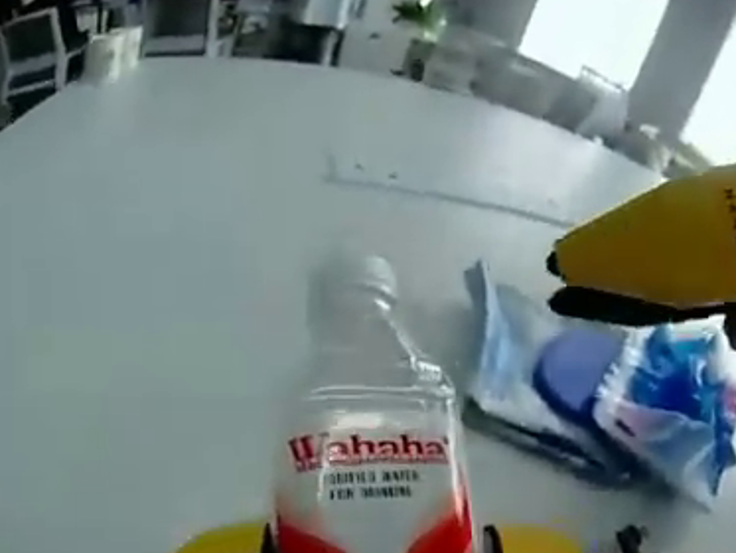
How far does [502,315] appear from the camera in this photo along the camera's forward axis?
0.815ft

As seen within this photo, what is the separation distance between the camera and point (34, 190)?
28.3cm

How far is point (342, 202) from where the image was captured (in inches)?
13.58

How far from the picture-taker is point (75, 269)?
220 mm

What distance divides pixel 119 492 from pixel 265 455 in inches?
2.60

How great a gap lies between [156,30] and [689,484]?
2690 millimetres

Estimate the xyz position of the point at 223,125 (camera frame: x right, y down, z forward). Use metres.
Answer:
(-0.163, -0.179, 0.444)

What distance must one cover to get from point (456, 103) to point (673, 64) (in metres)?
2.471

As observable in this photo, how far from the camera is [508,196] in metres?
0.451

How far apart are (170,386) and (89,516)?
73 millimetres

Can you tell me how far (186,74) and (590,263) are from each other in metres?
0.765

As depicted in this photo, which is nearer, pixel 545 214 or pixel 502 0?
pixel 545 214

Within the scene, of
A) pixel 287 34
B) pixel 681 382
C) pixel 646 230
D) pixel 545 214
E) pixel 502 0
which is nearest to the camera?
pixel 646 230

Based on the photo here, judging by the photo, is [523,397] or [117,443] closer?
[117,443]

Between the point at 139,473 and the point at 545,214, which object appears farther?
the point at 545,214

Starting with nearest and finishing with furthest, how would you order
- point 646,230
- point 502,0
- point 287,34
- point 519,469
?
point 646,230 < point 519,469 < point 287,34 < point 502,0

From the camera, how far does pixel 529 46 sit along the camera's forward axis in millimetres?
3606

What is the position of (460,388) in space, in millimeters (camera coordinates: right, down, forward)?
(50, 59, 215)

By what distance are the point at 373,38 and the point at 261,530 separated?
311.5 centimetres

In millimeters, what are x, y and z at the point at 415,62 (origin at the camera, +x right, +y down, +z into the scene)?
(342, -1616, 2834)

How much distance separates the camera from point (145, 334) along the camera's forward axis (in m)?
0.195

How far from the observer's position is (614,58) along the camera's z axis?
2608mm

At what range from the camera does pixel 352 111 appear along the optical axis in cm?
57.2
